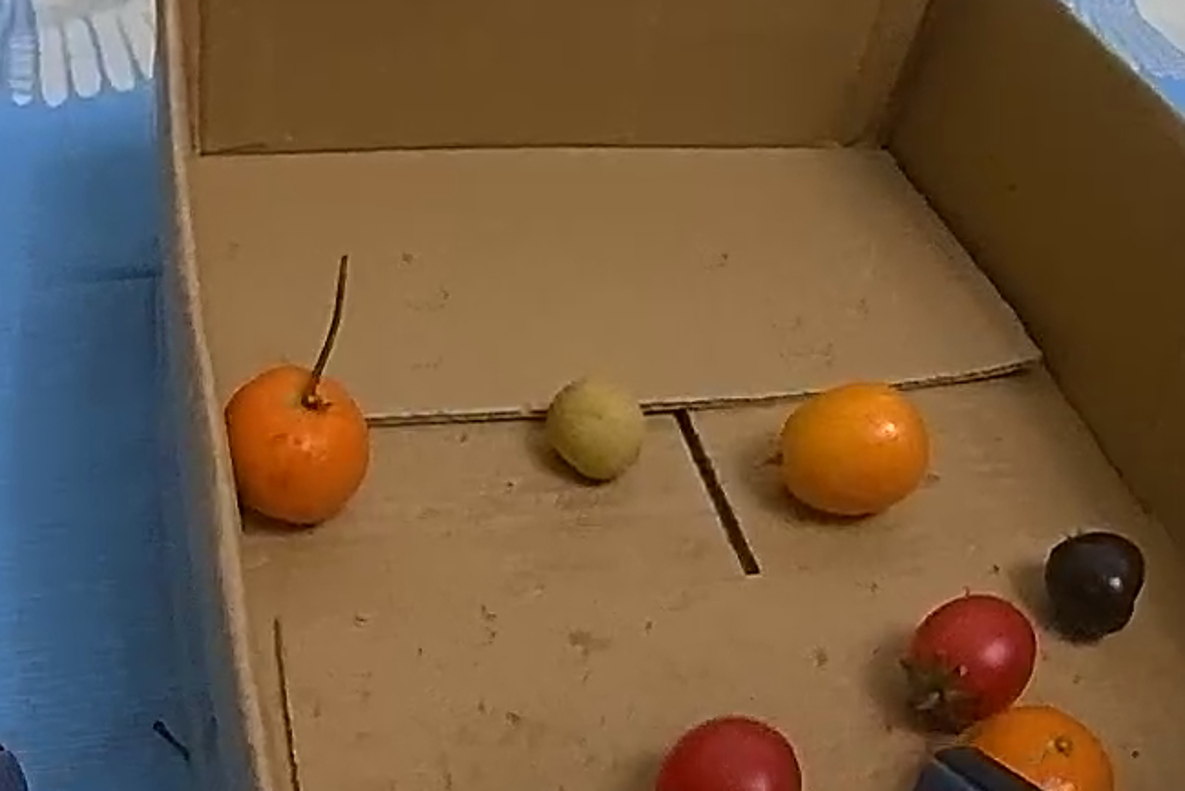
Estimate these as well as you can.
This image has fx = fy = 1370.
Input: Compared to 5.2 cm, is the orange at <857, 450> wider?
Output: no
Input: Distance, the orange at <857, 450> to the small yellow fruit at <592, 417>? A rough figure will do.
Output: 7 cm
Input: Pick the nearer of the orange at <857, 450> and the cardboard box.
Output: the orange
